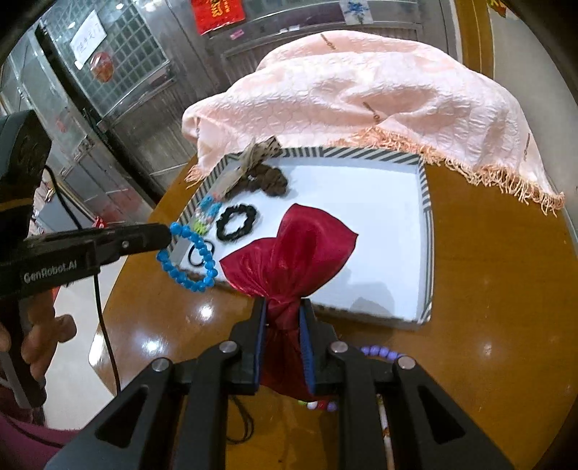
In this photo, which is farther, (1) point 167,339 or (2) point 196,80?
(2) point 196,80

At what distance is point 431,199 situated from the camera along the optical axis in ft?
0.787

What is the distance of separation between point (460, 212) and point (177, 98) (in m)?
0.974

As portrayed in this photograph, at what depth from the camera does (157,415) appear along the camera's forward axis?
1.62 inches

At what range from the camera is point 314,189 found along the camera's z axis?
0.304m

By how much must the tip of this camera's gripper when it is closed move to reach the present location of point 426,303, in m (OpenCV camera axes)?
(0.127, 0.013, 0.028)

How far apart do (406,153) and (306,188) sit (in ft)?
0.509

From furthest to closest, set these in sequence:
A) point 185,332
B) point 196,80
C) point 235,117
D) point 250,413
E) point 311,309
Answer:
1. point 196,80
2. point 235,117
3. point 185,332
4. point 250,413
5. point 311,309

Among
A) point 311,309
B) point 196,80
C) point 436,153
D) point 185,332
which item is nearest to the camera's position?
point 311,309

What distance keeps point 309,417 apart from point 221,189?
322mm

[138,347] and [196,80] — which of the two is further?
[196,80]

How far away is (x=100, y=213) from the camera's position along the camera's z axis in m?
1.918

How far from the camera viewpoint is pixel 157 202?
4.425 ft

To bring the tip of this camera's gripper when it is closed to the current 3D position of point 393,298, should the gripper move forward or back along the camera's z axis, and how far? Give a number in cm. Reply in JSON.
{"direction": "forward", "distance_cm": 6.5}

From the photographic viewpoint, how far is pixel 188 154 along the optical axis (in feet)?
3.164

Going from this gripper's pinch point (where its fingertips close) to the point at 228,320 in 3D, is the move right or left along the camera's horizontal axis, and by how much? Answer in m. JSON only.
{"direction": "left", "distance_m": 0.059}

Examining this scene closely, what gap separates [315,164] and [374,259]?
18.4cm

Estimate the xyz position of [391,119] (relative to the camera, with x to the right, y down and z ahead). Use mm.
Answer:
(201, -230, 313)

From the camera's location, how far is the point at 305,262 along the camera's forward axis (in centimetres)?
11.3

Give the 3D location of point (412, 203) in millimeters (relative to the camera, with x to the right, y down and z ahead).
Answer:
(171, -56, 244)

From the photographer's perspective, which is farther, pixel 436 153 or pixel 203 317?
pixel 436 153

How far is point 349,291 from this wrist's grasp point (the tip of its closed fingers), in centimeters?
10.9

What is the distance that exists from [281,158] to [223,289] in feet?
0.739

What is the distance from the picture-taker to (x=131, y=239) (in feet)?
0.401

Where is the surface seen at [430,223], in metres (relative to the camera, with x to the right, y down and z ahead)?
(0.155, -0.024, 0.189)

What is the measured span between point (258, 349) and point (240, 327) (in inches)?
0.63

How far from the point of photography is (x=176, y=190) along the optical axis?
444 mm
